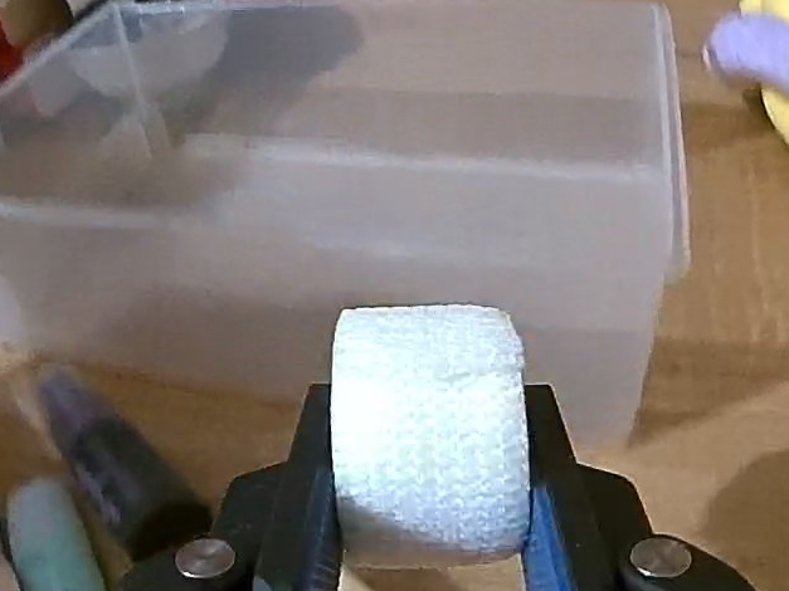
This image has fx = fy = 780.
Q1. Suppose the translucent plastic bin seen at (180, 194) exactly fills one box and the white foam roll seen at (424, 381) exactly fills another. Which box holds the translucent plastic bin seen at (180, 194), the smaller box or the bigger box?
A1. The bigger box

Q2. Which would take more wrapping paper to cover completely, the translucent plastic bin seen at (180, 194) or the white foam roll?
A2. The translucent plastic bin

